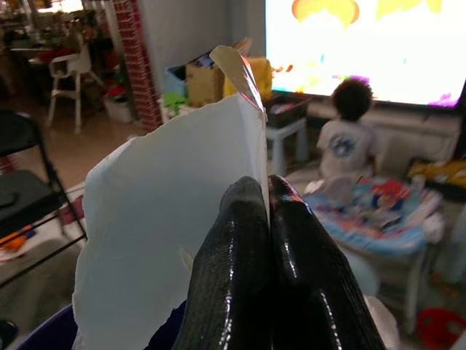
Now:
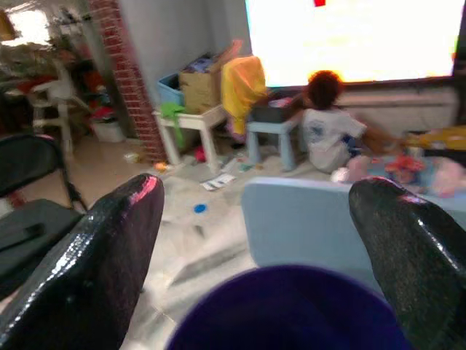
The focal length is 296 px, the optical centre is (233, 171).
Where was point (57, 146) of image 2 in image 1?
[38, 123]
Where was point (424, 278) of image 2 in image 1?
on the gripper
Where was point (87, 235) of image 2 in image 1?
on the gripper
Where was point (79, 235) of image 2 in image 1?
on the gripper
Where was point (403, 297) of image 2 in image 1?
on the gripper
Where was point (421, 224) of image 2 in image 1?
on the gripper
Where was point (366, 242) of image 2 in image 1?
on the gripper
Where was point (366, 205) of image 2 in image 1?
on the gripper
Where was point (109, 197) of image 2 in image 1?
on the gripper
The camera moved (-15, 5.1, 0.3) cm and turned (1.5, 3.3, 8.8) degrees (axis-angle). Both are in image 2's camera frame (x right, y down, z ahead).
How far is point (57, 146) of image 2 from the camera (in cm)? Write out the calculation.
Match in image 1: (38, 123)
Lens distortion: small
Corrected for the turn = (38, 123) rotated by (-1.5, -3.3, -8.8) degrees = (8, 162)
Disparity in x = 8 - 57 = -49 px
Pixels from centre = 8 - 233 = -225 px
Depth = (focal length * move right - pixels from centre * move ahead) / disparity = (296 * (-15) - (-225) * 0.3) / (-49) = (-4440 - (-67.5)) / (-49) = -4372.5 / (-49) = 89.2 cm
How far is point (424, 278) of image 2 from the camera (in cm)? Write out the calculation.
Match in image 1: it moves with the camera, so can't triangulate
Depth by eye ~ 6.5 cm
